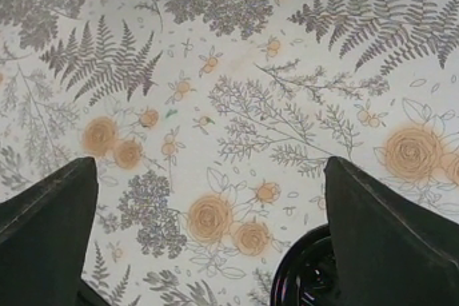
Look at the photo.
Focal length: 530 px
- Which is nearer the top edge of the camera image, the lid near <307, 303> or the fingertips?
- The fingertips
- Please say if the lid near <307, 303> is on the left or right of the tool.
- Right
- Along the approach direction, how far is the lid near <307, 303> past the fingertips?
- 2.0 cm
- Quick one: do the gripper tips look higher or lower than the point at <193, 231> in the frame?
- Higher
